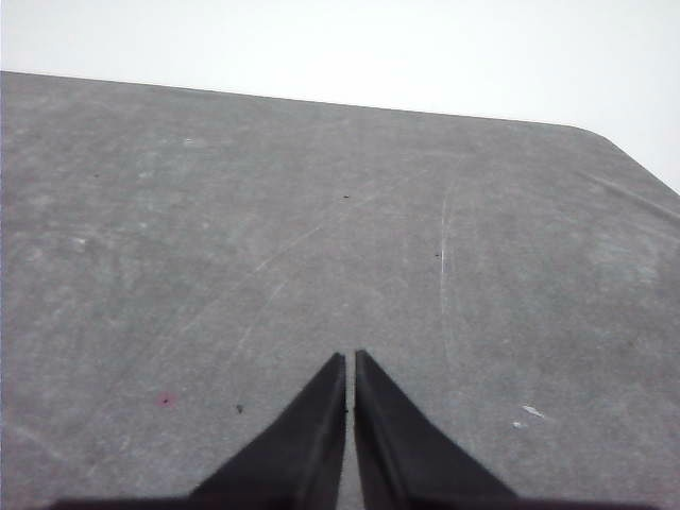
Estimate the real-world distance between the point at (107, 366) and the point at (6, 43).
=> 60.9 cm.
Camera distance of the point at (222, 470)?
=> 7.3 cm.
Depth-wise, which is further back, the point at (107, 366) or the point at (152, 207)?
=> The point at (152, 207).
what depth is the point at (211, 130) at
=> 55.5 cm.
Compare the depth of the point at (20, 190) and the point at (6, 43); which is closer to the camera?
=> The point at (20, 190).
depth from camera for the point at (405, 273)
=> 35.7 cm.
